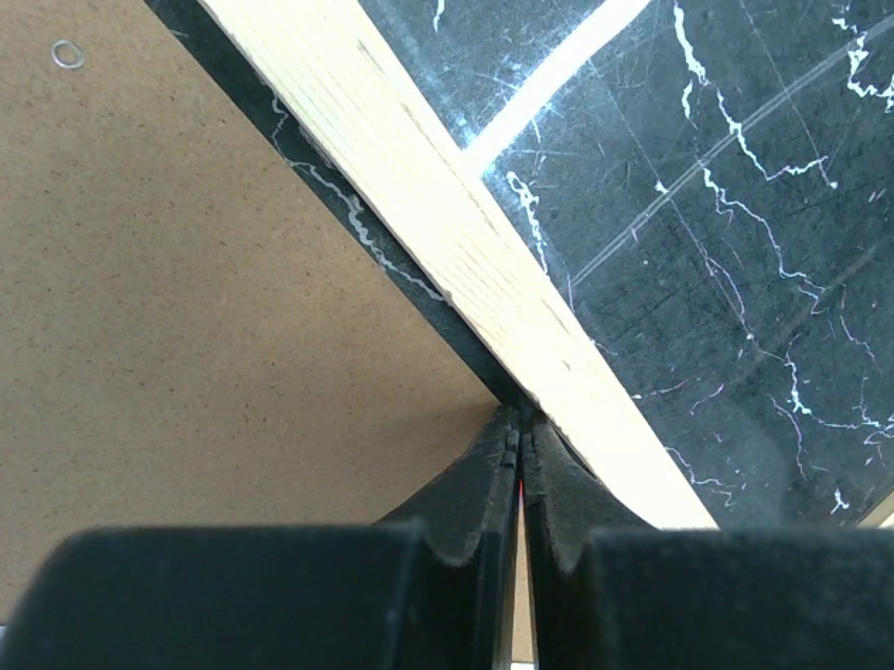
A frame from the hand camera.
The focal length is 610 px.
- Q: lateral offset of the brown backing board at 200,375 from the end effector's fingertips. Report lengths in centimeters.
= left by 5.8
